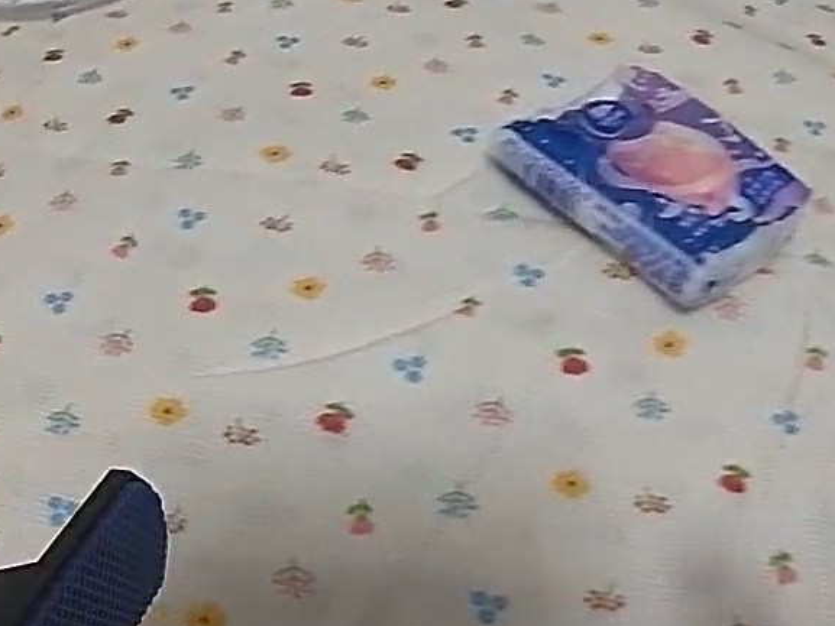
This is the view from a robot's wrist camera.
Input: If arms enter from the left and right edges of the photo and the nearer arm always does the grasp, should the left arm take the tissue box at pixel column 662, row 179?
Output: No.
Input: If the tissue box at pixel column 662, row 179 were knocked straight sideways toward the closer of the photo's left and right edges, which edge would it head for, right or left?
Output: Right.
